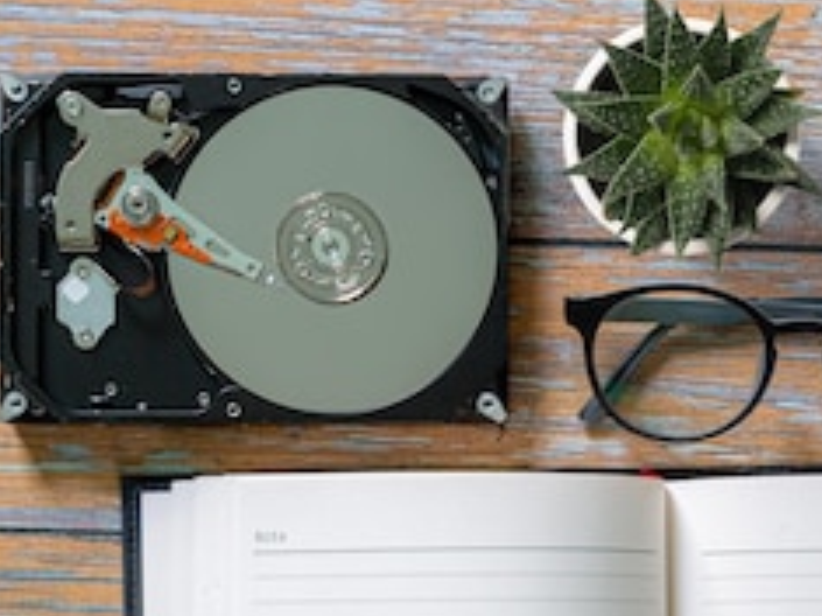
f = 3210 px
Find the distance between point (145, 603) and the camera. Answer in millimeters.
944 mm

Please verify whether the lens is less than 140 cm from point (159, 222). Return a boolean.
true

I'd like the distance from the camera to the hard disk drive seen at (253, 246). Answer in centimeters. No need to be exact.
94 cm

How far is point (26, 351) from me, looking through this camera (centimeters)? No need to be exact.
94 cm

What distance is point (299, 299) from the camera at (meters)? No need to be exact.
0.94 m

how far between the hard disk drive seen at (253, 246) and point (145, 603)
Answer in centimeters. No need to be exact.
11 cm

